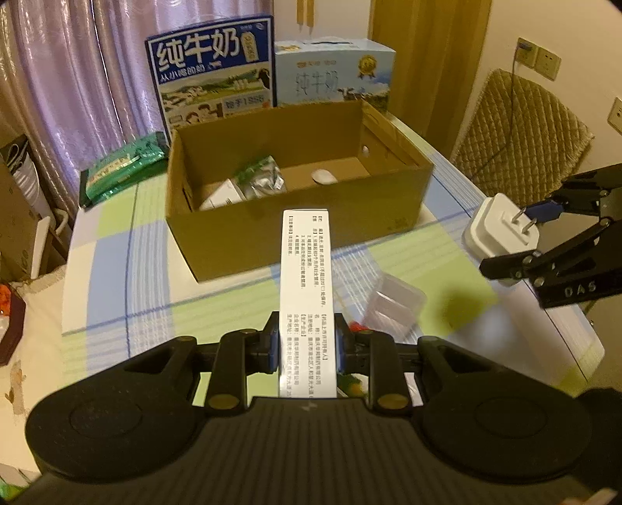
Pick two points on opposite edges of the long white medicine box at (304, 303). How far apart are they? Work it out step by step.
Actual size ≈ 2.4 cm
Edge pixels: (279, 303), (333, 303)
Apparent size = 333 − 279 = 54 px
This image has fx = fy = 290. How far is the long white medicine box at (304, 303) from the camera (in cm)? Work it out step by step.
Distance = focal length × actual size ÷ apparent size = 290 × 2.4 ÷ 54 = 12.9 cm
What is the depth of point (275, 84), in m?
0.49
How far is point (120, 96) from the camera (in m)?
1.04
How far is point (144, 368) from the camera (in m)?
0.07
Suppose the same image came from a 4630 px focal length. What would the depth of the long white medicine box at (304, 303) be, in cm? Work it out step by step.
Distance = focal length × actual size ÷ apparent size = 4630 × 2.4 ÷ 54 = 205.8 cm
